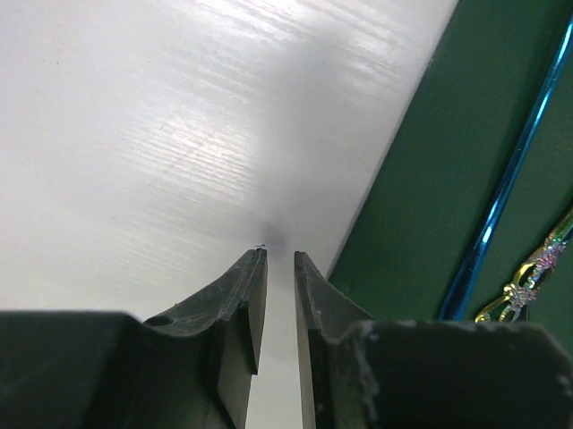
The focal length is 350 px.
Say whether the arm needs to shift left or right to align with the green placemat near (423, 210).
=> right
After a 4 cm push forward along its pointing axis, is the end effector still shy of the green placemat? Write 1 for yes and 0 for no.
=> 0
